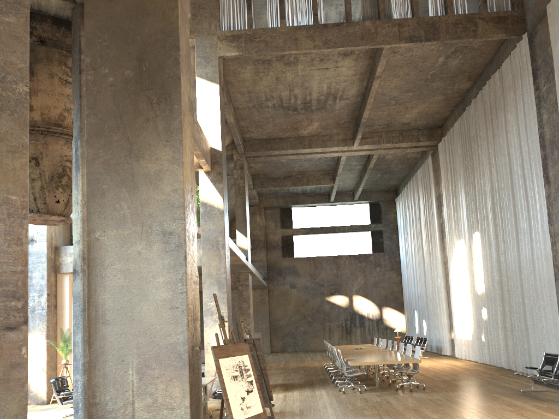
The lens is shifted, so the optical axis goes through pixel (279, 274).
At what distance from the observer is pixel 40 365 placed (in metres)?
12.0

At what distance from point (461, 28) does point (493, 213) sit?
17.3ft

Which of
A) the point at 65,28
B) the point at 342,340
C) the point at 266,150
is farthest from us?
the point at 342,340

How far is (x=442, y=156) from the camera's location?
1910cm

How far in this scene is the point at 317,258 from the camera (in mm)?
28844

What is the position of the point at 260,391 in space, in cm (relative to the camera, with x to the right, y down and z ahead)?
(-22, 134, 548)

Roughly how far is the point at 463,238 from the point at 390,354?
6.66 metres

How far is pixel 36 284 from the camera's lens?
12205 millimetres

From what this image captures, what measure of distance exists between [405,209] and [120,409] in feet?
75.6

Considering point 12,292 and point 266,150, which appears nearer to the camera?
point 12,292

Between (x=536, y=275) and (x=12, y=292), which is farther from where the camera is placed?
(x=536, y=275)

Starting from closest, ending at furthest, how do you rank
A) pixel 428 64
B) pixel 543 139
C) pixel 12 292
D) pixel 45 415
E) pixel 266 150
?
pixel 12 292 → pixel 45 415 → pixel 543 139 → pixel 428 64 → pixel 266 150

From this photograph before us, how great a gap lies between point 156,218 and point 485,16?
1155cm

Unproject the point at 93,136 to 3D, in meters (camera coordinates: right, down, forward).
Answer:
(-2.06, -1.53, 5.31)

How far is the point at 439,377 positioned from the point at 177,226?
35.1 feet

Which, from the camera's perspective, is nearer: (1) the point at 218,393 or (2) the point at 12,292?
(2) the point at 12,292

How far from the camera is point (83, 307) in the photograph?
20.5 ft

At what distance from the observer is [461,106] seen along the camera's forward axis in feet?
56.7

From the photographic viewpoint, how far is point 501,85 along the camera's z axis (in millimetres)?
13502

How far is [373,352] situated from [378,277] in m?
15.0

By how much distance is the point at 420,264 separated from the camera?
2352 cm

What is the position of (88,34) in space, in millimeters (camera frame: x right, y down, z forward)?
(-2169, -2725, 5438)

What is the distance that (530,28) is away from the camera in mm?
11901
